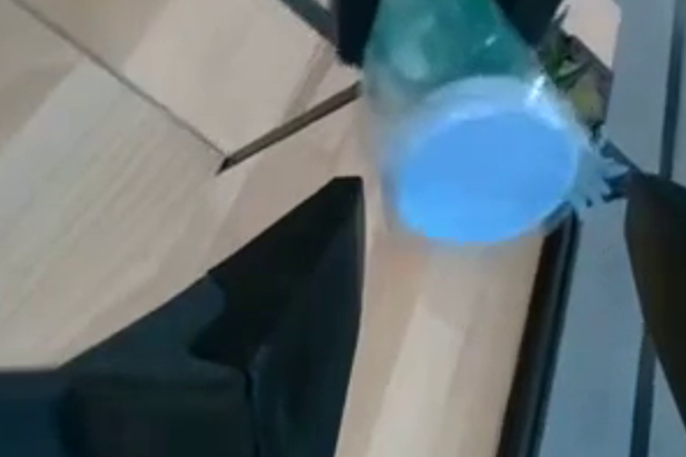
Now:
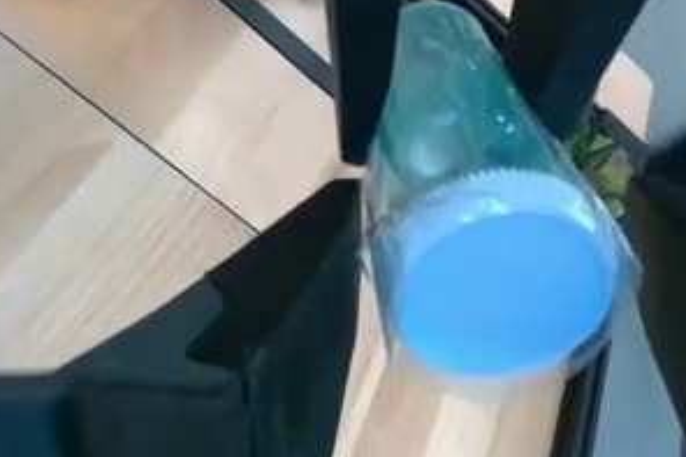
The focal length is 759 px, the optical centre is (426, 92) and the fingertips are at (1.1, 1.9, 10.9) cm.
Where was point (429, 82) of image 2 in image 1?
out of view
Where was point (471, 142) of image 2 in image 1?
[457, 51]
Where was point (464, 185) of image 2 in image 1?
[452, 90]
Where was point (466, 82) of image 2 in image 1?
out of view
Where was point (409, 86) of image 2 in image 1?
out of view
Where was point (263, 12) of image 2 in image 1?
out of view
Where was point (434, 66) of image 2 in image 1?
out of view
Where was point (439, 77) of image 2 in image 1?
out of view
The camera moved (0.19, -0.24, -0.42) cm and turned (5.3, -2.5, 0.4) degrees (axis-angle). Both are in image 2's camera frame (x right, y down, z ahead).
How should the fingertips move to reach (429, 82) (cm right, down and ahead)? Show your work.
Same point in image 1: out of view, so can't triangulate
Estimated depth: about 11.6 cm
Right of the camera = (x - centre x) * depth / focal length = (429 - 426) * 11.6 / 759 = 0.0 cm
Down from the camera = (y - centre y) * depth / focal length = (82 - 92) * 11.6 / 759 = -0.2 cm
Offset = (right, down, depth) - fingertips = (0.0, -0.2, 11.6) - (1.1, 1.9, 10.9) = (-1.1, -2.1, 0.7) cm
Is that point where the fingertips would close? maybe
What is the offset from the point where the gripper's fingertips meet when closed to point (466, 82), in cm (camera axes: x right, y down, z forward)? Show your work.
Same point in image 1: out of view, so can't triangulate
Estimated depth: about 11.4 cm
Right of the camera = (x - centre x) * depth / focal length = (466 - 426) * 11.4 / 759 = 0.6 cm
Down from the camera = (y - centre y) * depth / focal length = (82 - 92) * 11.4 / 759 = -0.2 cm
Offset = (right, down, depth) - fingertips = (0.6, -0.2, 11.4) - (1.1, 1.9, 10.9) = (-0.5, -2.1, 0.5) cm
Is that point where the fingertips would close? maybe
